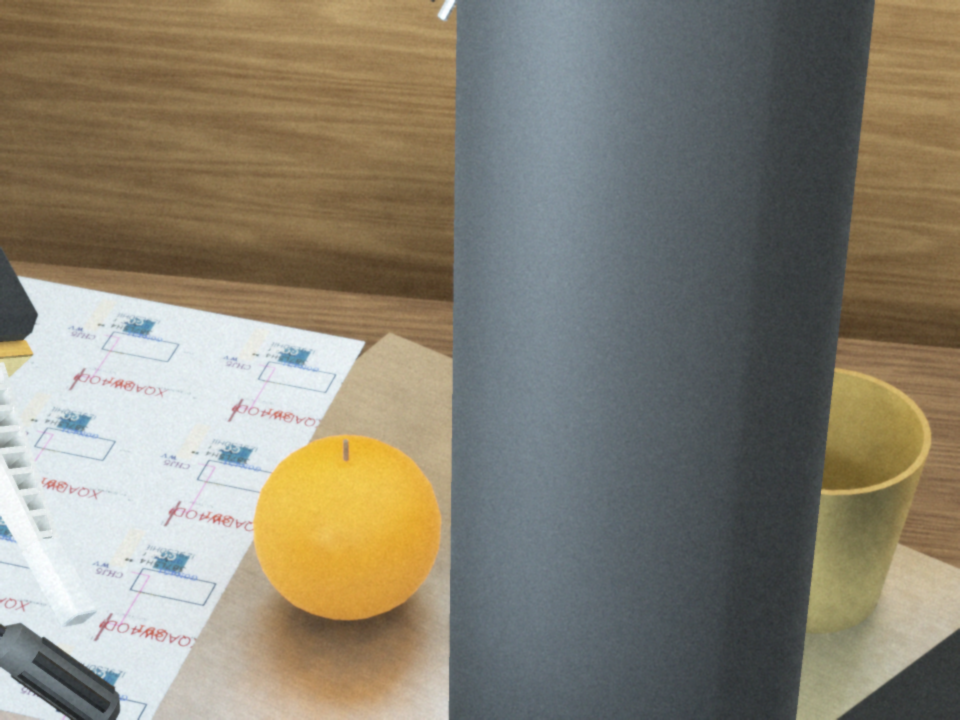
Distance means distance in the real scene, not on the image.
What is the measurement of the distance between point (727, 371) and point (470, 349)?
56 mm

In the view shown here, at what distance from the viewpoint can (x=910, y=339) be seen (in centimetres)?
165.6

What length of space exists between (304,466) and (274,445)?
131 millimetres

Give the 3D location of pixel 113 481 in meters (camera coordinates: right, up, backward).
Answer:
(-0.170, -0.056, -1.359)

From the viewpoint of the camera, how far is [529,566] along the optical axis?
0.615 meters

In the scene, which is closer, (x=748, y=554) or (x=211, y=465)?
(x=748, y=554)

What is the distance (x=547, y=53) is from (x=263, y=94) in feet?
3.584

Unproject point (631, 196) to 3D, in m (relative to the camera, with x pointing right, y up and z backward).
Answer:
(0.028, 0.031, -0.551)

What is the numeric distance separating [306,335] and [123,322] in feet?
0.302

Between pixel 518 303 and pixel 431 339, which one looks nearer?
pixel 518 303

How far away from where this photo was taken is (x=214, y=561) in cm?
131.4

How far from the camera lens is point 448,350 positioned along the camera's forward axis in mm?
1451

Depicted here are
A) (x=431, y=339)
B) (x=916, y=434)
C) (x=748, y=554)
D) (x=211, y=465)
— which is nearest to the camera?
(x=748, y=554)

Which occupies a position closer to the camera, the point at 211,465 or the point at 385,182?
the point at 211,465

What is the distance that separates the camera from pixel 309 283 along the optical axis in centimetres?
169.2

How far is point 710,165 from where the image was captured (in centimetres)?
54.7

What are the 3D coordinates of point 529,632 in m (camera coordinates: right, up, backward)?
(0.011, -0.058, -0.626)

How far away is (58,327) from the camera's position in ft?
4.781

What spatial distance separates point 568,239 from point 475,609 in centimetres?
11.2

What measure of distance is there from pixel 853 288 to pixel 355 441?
1.519ft

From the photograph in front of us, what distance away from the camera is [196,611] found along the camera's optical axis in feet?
4.222

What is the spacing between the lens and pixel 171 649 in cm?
126.7

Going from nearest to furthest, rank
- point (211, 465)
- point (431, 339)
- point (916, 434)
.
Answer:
point (916, 434), point (211, 465), point (431, 339)
